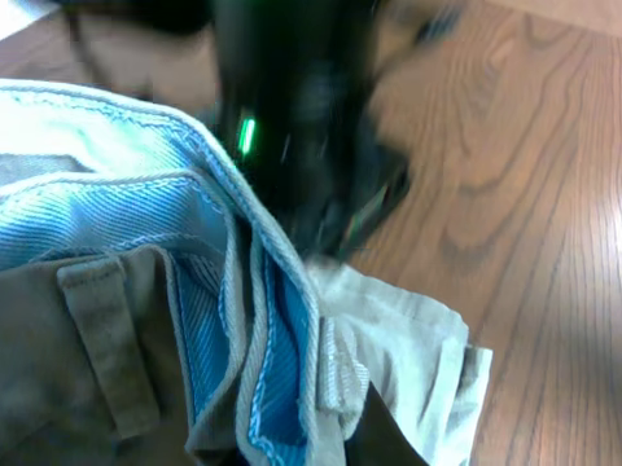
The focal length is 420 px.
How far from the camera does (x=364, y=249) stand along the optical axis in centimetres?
33.4

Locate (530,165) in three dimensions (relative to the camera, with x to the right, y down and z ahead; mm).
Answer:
(218, -67, 410)

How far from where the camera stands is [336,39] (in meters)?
0.121

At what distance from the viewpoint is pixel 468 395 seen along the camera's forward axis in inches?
9.88

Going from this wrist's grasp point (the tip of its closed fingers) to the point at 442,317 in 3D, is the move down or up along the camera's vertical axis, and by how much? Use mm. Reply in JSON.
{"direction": "down", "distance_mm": 23}

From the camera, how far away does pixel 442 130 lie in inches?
17.10

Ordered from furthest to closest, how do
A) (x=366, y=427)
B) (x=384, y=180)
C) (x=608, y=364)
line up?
1. (x=608, y=364)
2. (x=384, y=180)
3. (x=366, y=427)

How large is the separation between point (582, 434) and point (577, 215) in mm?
196

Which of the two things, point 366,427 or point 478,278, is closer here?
point 366,427

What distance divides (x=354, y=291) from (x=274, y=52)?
0.639 feet

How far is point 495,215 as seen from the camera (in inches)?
14.41

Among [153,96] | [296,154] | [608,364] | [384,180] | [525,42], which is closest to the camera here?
[296,154]

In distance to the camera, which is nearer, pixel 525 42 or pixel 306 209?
pixel 306 209

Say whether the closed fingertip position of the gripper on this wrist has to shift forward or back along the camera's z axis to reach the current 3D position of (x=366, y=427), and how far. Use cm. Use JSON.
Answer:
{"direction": "back", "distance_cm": 3.2}

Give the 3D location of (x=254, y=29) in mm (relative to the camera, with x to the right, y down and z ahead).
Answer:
(-16, -57, 117)

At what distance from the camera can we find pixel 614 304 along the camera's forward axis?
0.317 m

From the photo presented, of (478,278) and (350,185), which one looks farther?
(478,278)

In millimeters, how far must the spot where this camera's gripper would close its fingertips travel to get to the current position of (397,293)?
203

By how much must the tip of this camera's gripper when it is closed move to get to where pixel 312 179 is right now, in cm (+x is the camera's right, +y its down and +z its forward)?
(-0.1, -5.4, 6.2)

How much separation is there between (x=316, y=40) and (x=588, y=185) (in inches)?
15.18

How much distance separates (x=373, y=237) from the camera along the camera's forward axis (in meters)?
0.343

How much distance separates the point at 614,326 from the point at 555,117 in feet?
0.848

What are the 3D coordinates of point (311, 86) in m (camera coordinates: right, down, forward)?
(0.000, -0.045, 0.129)

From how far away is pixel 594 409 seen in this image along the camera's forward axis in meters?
0.267

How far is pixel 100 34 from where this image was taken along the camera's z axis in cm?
50.5

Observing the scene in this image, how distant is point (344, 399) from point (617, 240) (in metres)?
0.387

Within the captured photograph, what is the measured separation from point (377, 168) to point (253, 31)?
3.57 inches
